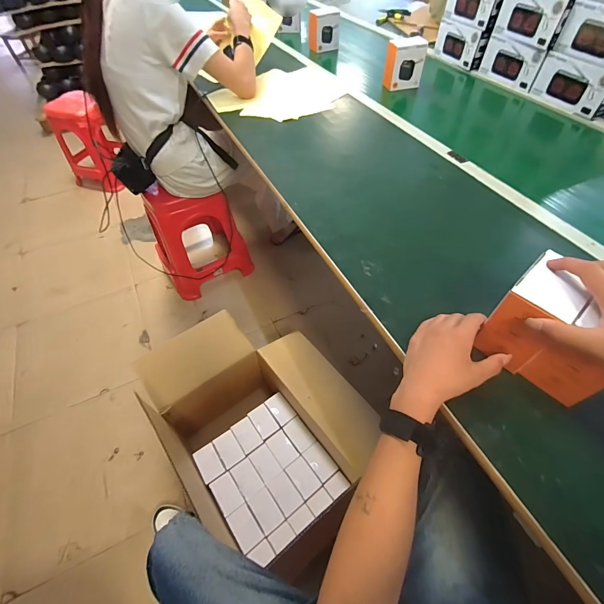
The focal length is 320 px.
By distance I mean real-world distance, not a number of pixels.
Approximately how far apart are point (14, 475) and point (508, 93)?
6.392 ft

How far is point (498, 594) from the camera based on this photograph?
432 millimetres

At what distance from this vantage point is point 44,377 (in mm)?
1171

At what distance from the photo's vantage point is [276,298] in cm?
140.1

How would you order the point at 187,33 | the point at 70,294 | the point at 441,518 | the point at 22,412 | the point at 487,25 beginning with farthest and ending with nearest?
the point at 70,294 → the point at 22,412 → the point at 487,25 → the point at 187,33 → the point at 441,518

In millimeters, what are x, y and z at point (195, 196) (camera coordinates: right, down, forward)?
(-371, -366, 1119)

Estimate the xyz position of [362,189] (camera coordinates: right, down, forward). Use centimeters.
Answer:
(12.3, -22.8, 65.6)

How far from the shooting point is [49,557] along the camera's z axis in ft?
2.758

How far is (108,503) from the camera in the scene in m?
0.927

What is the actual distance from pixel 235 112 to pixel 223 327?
609 millimetres

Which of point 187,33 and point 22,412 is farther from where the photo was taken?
point 22,412

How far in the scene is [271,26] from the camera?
1.078 meters

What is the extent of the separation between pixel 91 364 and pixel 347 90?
50.39 inches

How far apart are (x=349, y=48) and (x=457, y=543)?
5.232 feet

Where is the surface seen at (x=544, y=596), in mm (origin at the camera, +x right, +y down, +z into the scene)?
(314, 382, 413)

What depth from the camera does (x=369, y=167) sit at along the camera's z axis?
0.705 m

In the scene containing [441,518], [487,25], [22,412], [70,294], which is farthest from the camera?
[70,294]

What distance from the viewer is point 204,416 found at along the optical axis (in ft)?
3.413

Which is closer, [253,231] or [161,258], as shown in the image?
[161,258]

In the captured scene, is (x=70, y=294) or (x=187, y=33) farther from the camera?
(x=70, y=294)

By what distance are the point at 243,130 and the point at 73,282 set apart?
1185 mm

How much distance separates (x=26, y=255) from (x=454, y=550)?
6.320 feet

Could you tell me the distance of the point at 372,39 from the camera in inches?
51.45
